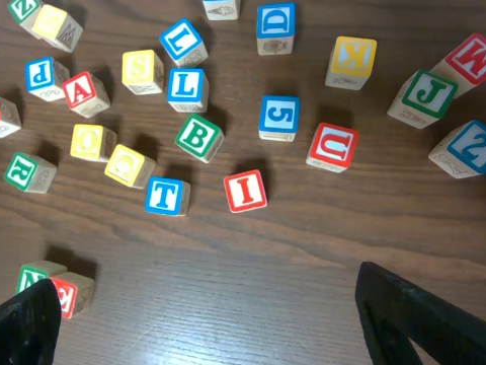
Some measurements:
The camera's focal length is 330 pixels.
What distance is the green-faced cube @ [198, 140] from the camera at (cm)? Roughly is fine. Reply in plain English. Looks like 28 cm.
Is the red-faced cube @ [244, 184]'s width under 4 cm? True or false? True
